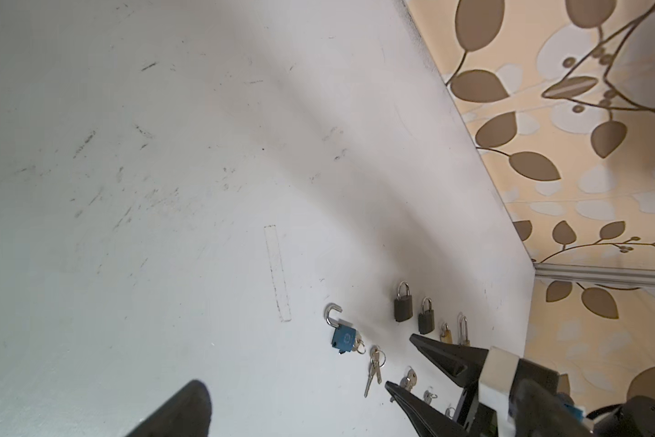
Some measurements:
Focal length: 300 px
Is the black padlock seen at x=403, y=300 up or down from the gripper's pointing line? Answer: down
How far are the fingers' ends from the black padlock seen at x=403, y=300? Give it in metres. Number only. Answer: 0.336
